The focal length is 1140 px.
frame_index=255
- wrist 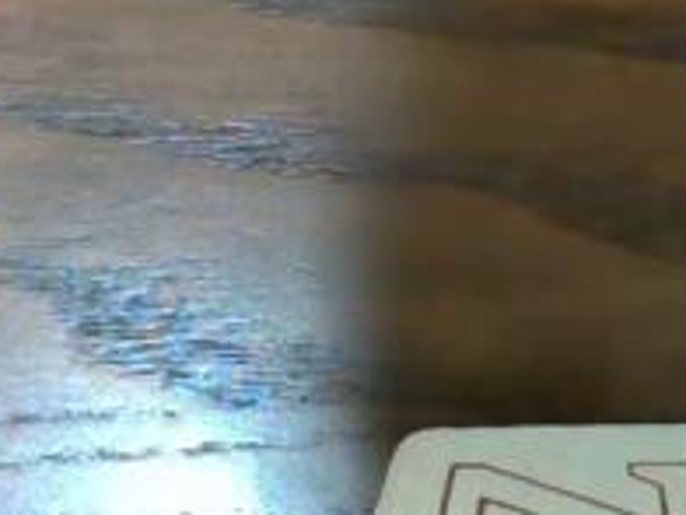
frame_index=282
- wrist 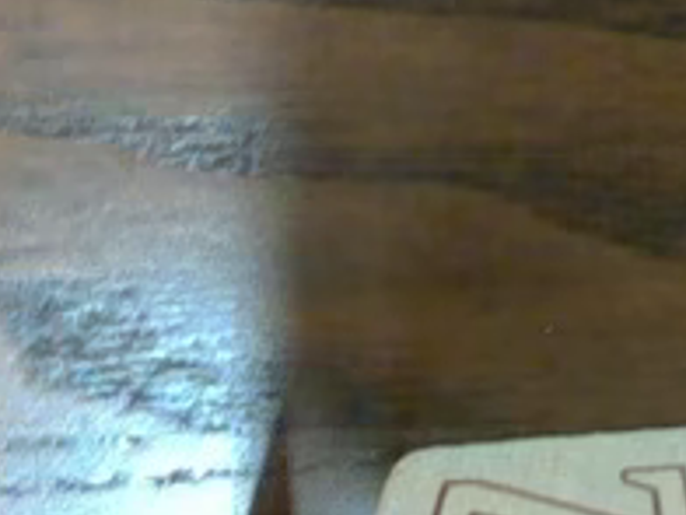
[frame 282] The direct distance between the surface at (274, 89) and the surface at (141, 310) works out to 2.1 cm.
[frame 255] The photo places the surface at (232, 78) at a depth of 10.1 cm.
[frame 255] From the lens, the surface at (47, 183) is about 10.6 cm away.
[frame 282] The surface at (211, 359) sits 9.7 cm from the camera.
